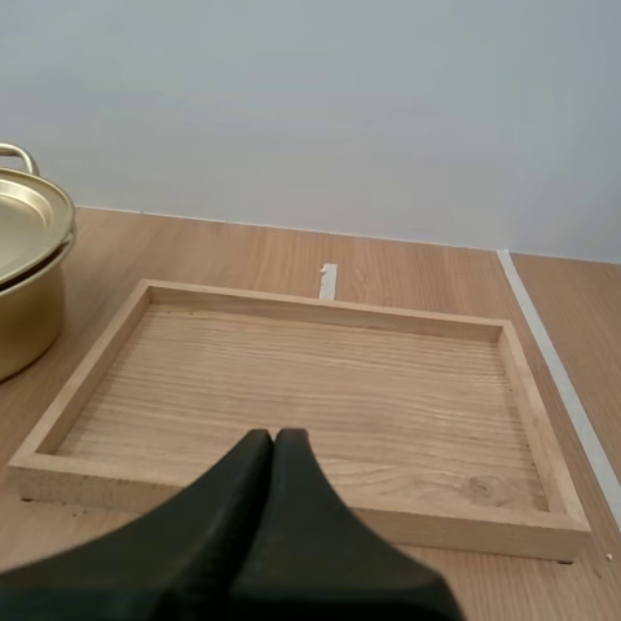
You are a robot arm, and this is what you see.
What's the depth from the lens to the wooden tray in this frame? 11.2 inches.
